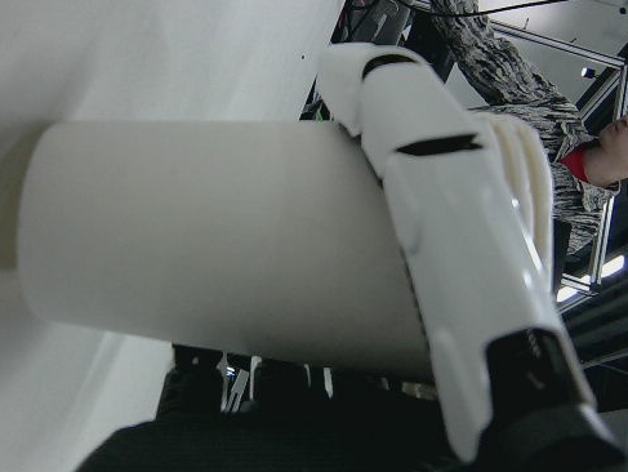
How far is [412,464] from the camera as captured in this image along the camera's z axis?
0.093 meters

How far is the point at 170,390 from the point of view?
161mm

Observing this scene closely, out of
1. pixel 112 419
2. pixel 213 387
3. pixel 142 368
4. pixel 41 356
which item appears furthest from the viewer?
pixel 142 368

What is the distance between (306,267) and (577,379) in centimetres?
5.9

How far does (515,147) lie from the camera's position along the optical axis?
122 millimetres

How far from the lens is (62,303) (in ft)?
0.452

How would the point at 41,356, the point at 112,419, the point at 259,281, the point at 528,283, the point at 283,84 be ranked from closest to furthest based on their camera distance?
the point at 528,283
the point at 259,281
the point at 41,356
the point at 112,419
the point at 283,84

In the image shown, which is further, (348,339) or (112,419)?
(112,419)

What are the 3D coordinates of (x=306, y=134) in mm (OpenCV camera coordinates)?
(-2, -24, 140)

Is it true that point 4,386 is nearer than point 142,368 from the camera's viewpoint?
Yes

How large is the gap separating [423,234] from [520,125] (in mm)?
45

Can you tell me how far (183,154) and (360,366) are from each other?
0.064m

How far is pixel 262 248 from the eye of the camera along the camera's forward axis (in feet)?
0.417

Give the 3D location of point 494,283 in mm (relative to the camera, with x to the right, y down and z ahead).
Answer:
(27, 7, 90)

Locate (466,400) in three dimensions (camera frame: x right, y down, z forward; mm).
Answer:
(21, 23, 85)

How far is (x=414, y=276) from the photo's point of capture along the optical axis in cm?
9.9

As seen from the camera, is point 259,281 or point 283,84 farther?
point 283,84

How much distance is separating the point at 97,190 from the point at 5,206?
25 mm

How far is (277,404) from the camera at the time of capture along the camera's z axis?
14.8 centimetres

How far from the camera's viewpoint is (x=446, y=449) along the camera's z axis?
0.099 metres

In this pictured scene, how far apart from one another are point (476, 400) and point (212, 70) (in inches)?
8.79

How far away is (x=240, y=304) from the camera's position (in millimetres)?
131

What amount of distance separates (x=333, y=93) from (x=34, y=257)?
0.252 ft
